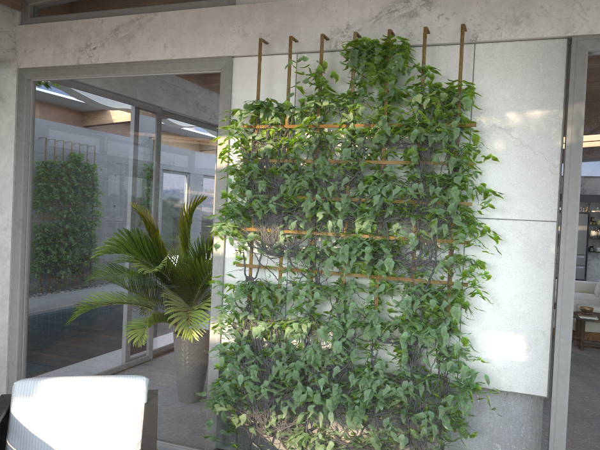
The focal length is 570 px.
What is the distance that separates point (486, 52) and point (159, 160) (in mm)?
2213

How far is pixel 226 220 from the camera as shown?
3489 millimetres

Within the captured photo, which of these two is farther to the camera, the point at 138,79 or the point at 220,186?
the point at 138,79

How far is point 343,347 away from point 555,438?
121cm

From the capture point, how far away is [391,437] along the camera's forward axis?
3.06 m

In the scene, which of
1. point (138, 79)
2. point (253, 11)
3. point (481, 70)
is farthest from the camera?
point (138, 79)

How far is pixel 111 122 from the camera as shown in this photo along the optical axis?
4071 millimetres

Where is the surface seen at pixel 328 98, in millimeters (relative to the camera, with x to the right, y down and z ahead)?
(161, -714, 3198)

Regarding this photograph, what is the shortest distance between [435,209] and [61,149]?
2.83 meters

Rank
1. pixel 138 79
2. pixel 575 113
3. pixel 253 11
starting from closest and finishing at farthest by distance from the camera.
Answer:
1. pixel 575 113
2. pixel 253 11
3. pixel 138 79

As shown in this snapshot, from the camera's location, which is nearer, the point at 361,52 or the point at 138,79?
the point at 361,52

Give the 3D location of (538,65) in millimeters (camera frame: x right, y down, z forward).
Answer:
(1278, -856, 3022)

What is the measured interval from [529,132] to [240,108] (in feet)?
5.77

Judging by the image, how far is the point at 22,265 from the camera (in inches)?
172

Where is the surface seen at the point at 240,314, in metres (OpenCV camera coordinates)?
(-0.37, 0.55, 3.49)

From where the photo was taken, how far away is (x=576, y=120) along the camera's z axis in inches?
116

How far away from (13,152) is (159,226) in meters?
1.38

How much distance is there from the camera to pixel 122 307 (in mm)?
4053

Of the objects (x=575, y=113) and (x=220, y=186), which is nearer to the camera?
(x=575, y=113)

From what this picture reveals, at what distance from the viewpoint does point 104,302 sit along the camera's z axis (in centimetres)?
411

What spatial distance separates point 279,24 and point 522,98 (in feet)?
4.98

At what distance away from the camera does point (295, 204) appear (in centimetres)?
340

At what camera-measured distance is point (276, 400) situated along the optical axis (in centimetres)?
343
